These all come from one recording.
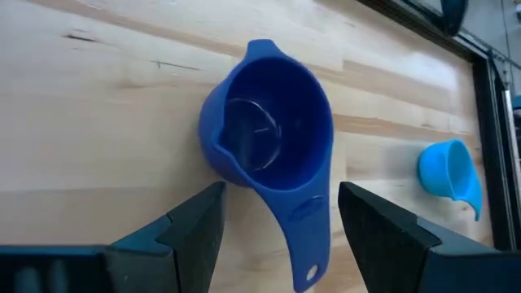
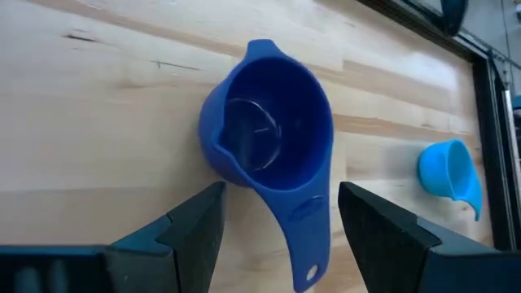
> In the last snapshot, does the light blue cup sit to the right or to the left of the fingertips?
right
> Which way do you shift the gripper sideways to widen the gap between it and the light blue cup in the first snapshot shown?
left
